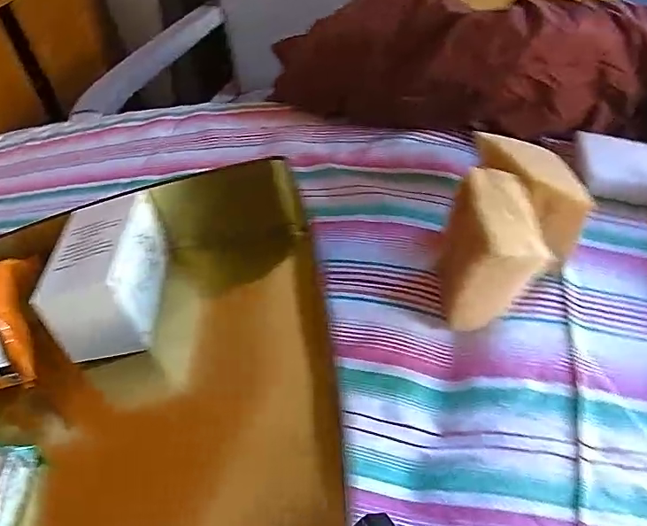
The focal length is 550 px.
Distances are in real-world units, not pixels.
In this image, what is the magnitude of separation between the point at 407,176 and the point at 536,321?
15.3cm

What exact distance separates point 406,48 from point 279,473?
0.31 metres

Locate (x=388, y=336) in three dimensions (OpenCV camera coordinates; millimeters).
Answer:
(34, 36, 278)

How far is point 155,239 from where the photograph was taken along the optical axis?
0.33m

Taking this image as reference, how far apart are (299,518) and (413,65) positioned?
12.39 inches

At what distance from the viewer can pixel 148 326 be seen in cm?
28.8

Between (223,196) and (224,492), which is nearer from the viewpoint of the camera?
(224,492)

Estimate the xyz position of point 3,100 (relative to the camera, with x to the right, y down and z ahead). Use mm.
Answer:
(-689, -406, 1055)

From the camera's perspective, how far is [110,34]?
1.37 metres

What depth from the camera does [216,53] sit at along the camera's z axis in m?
1.10

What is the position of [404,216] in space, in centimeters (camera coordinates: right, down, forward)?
(5.3, -3.1, 35.1)

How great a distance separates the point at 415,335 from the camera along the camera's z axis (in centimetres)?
27.9

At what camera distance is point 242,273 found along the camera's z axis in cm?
33.2

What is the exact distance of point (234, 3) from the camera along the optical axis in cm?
98.8

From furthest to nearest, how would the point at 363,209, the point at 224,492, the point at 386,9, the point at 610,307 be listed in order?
the point at 386,9 > the point at 363,209 > the point at 610,307 > the point at 224,492

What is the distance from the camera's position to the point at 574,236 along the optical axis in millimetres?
275

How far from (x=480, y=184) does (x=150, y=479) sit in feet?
0.70

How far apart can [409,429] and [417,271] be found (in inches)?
4.06

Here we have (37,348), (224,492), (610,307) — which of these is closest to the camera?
(224,492)

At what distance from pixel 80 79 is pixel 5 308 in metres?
1.20

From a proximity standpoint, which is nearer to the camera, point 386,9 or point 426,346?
point 426,346

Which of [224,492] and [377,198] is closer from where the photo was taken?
[224,492]

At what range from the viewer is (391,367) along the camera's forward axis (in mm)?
264
